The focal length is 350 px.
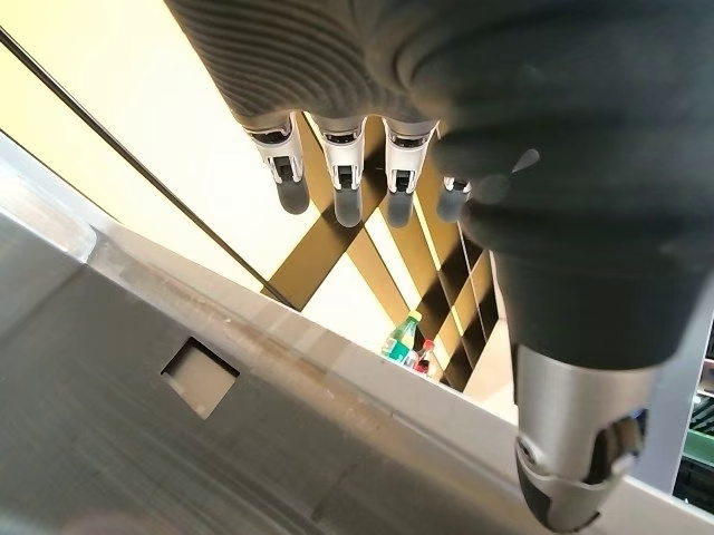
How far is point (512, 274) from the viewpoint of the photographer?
6.4 centimetres

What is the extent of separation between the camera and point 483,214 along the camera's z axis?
62 millimetres

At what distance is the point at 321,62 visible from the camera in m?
0.072

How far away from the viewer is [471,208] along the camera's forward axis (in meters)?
0.065

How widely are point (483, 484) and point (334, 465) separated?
2.45 inches

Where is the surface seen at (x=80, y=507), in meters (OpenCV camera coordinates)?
(-0.139, 0.108, 0.170)

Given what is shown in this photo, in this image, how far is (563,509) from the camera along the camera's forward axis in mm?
79

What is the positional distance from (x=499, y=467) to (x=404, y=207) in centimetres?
12.6

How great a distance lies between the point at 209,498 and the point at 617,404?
16.9cm

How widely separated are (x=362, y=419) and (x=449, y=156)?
129mm

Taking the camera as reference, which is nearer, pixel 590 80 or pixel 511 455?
pixel 590 80

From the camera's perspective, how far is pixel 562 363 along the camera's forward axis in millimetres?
65

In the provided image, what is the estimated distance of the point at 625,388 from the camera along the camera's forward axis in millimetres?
63

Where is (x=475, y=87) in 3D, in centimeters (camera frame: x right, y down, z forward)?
(1.6, -3.0, 5.2)

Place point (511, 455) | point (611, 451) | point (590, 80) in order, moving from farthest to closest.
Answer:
point (511, 455) > point (611, 451) > point (590, 80)

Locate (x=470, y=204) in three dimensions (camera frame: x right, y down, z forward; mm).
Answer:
(20, -16, 65)

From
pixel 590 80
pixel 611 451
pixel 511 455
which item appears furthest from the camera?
pixel 511 455

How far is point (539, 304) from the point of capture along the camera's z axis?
0.063 metres

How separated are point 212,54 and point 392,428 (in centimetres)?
14.5

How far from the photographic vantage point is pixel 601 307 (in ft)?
0.188

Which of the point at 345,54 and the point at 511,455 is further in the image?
the point at 511,455

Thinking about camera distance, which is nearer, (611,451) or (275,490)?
(611,451)

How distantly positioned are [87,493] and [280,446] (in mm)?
103
